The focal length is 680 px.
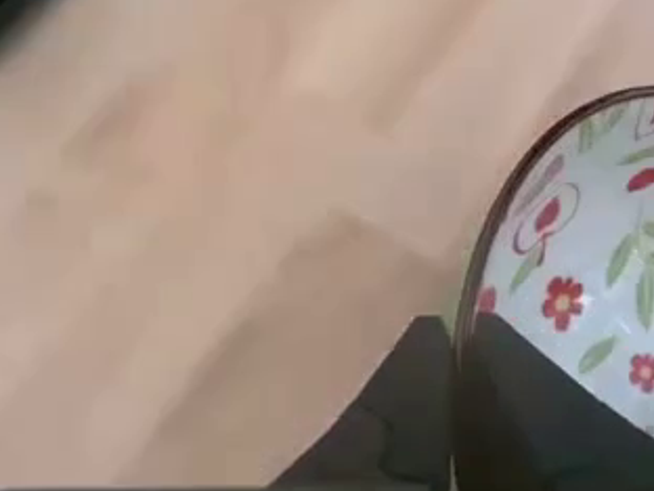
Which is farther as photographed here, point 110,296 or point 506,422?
point 110,296

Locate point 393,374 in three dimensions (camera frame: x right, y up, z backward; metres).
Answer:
(0.008, -0.015, -0.082)

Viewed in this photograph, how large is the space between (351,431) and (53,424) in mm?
165

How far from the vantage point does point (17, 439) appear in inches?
8.13

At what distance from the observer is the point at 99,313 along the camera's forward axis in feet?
0.72

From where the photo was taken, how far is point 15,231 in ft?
0.77

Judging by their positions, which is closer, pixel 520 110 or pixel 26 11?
pixel 520 110

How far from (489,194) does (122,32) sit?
0.15 metres

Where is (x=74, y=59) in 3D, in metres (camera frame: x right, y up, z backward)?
(-0.094, 0.070, -0.264)

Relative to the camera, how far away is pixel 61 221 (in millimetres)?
236

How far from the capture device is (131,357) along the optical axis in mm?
214

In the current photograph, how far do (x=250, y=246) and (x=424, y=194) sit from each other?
60 mm

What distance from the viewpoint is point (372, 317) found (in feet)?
0.69

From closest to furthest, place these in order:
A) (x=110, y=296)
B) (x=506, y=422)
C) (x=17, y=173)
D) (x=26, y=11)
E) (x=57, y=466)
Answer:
1. (x=506, y=422)
2. (x=57, y=466)
3. (x=110, y=296)
4. (x=17, y=173)
5. (x=26, y=11)

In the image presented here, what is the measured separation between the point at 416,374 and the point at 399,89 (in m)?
0.18

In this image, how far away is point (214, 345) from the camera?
21.3 cm

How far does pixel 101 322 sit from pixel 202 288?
32 mm

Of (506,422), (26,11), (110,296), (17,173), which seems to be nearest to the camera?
(506,422)

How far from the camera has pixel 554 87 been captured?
24.0cm

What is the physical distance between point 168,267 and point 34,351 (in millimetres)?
47

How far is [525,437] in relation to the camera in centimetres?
6.7

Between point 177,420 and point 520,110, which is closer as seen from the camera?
point 177,420

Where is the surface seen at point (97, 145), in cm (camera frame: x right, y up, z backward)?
(-8.0, 3.5, -24.7)
